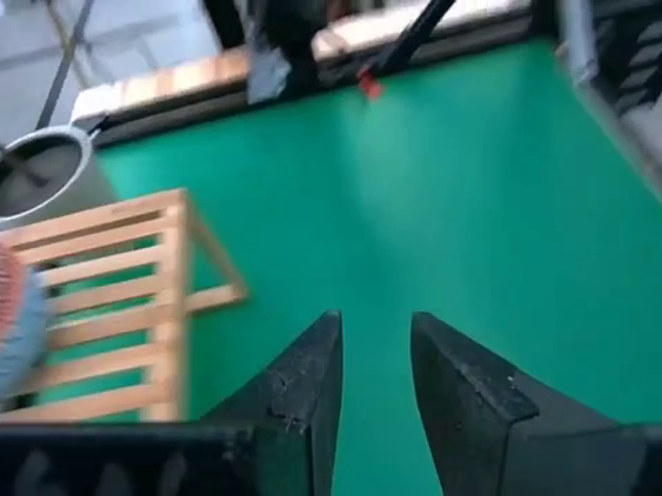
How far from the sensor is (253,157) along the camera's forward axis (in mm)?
628

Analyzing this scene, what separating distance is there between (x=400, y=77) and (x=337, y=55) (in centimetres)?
10.9

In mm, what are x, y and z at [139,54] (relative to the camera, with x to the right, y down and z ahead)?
(-1059, -1074, 2483)

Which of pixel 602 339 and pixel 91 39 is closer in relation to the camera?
pixel 602 339

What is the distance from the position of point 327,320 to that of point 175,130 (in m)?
0.67

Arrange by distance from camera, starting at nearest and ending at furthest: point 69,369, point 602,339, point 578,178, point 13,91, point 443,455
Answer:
1. point 443,455
2. point 69,369
3. point 602,339
4. point 578,178
5. point 13,91

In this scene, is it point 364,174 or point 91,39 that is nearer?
point 364,174

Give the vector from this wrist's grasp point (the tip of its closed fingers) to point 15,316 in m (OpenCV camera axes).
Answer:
(-0.193, 0.019, 0.147)

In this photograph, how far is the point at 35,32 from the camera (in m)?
2.84

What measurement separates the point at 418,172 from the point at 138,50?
8.225 feet

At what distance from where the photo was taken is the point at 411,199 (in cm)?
53.7

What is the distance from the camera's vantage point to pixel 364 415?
40.4cm

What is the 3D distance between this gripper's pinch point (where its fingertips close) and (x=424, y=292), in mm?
364

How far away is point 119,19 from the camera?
2756 millimetres

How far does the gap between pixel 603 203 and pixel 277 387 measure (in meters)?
0.52

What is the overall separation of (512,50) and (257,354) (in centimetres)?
56.9

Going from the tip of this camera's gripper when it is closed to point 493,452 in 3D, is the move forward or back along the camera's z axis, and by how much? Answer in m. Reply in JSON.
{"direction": "back", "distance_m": 0.047}

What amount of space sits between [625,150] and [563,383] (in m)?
0.31

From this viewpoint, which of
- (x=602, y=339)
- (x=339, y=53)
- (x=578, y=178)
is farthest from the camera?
(x=339, y=53)

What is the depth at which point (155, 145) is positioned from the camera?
2.244ft

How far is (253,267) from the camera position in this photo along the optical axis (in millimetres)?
522

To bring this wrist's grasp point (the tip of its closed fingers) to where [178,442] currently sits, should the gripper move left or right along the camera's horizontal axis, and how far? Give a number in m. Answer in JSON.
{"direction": "left", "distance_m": 0.023}

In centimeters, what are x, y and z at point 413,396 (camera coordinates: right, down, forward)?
(7.5, 13.6, 40.6)

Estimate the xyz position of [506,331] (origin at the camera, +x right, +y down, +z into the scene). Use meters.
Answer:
(0.168, 0.080, 0.423)

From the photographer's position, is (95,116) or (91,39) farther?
(91,39)

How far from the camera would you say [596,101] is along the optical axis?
574mm

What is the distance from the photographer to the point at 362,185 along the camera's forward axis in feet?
1.84
